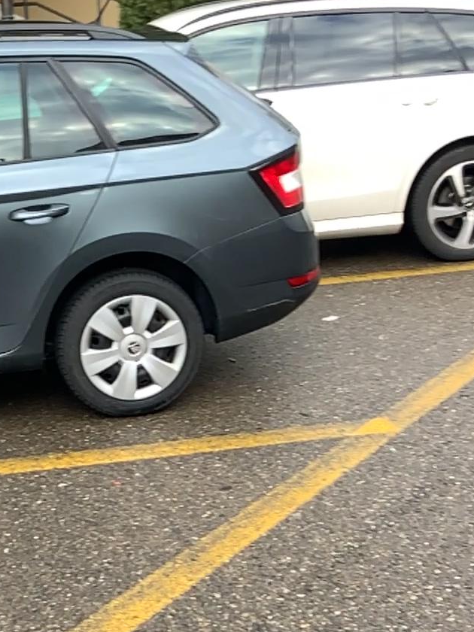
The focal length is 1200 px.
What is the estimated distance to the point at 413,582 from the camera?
3.34 meters

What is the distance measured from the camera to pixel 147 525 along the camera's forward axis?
3704mm

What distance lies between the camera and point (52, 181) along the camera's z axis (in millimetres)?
4478

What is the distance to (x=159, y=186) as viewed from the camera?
4.55 metres

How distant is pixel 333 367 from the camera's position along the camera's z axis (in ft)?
16.1

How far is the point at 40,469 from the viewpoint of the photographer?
13.5ft

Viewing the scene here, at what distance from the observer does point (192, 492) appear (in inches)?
156

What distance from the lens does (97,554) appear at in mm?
3514

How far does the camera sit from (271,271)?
4.88 meters
